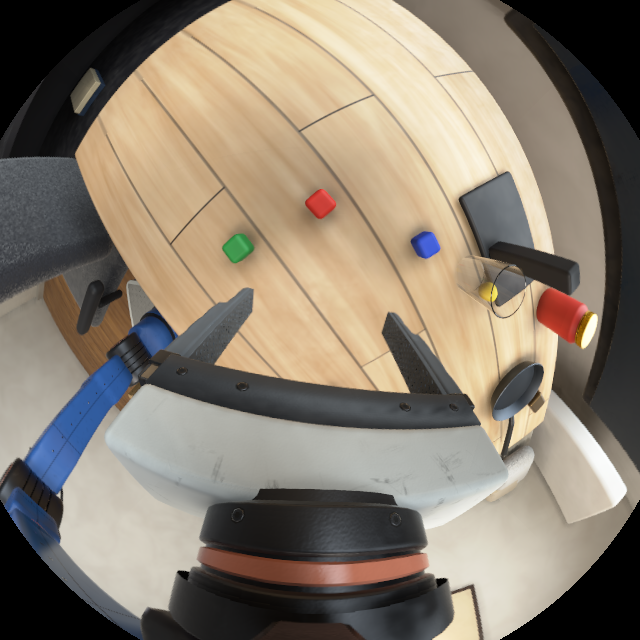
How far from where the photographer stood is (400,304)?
0.986 feet

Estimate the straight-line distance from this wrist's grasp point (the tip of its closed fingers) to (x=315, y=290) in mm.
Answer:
92

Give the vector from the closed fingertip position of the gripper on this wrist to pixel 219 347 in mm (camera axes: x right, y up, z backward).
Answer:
(-65, -26, 76)

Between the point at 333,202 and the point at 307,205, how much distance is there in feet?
0.096

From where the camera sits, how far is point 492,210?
225mm

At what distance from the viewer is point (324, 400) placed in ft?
0.234

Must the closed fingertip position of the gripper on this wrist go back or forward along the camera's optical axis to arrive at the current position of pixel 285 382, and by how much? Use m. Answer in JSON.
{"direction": "back", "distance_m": 0.132}

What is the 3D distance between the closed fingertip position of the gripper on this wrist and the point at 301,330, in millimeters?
116

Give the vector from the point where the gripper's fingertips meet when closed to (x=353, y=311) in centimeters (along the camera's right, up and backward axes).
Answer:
(4.7, 0.4, -9.8)

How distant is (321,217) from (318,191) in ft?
0.101

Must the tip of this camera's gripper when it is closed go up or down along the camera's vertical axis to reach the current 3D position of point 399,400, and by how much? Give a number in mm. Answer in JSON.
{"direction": "down", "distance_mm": 39}

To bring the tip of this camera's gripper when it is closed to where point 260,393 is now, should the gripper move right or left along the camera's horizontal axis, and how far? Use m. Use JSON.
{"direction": "left", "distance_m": 0.020}

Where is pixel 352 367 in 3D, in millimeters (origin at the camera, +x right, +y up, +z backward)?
(52, -76, -345)

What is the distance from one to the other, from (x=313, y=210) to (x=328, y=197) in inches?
0.89

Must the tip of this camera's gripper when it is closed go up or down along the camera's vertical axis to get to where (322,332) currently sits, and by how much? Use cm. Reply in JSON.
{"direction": "down", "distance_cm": 2.6}

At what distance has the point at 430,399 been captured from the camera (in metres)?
0.078

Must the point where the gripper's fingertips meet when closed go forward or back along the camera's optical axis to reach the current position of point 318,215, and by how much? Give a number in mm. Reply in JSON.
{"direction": "forward", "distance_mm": 21}

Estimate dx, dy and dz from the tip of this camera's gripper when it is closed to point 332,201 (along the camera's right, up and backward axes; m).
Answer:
(0.014, 0.124, -0.014)

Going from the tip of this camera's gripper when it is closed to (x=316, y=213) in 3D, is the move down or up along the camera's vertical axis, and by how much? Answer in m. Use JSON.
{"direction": "up", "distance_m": 0.111}

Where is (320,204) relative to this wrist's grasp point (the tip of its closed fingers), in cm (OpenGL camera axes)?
(0.1, 12.0, -1.5)
